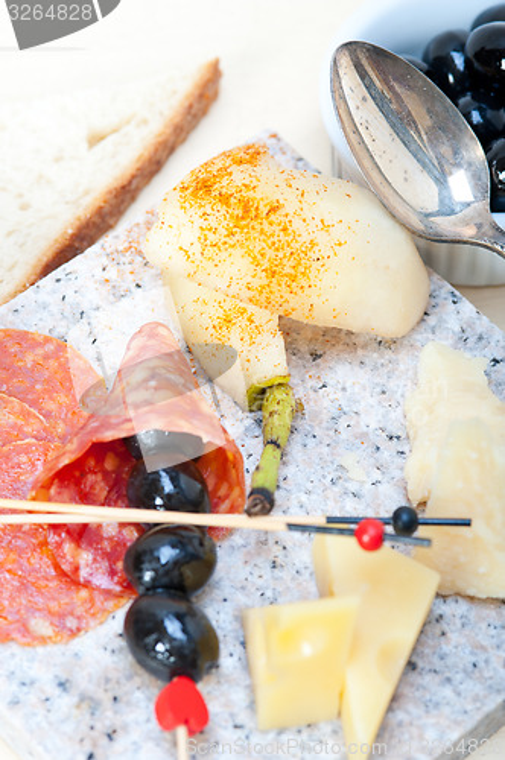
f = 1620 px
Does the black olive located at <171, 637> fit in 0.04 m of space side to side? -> yes
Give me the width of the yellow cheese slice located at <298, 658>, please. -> 0.023 m
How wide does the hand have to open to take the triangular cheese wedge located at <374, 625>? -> 0.024 m
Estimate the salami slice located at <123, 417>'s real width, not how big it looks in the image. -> 0.044 m
